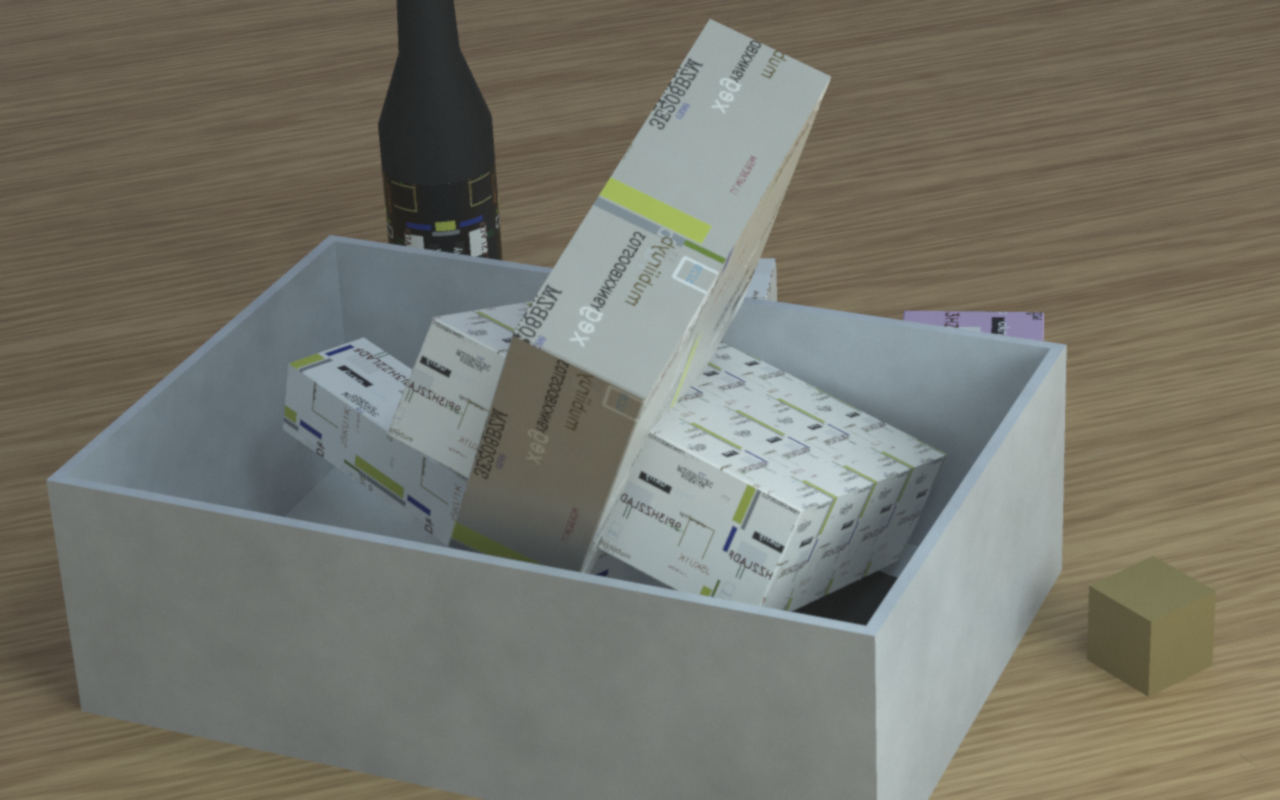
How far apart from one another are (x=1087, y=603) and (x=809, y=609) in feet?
0.429

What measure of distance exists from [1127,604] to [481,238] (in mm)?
439

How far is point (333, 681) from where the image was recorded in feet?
4.450

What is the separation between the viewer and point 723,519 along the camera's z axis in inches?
51.00

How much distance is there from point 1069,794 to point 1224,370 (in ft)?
1.298

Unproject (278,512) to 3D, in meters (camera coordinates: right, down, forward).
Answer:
(-0.178, 0.056, 1.560)

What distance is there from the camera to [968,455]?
58.27 inches

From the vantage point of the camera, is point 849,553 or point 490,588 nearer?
point 490,588

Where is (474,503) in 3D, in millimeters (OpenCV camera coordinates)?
(-68, 43, 1303)

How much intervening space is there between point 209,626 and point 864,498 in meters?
0.289

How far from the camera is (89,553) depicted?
1380mm

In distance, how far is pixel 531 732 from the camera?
1324 mm

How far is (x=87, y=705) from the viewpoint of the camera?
1.424 metres

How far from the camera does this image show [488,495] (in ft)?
4.250

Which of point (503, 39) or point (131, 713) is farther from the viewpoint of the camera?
point (503, 39)

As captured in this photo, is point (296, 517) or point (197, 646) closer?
point (197, 646)

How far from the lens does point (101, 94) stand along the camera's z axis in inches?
81.51
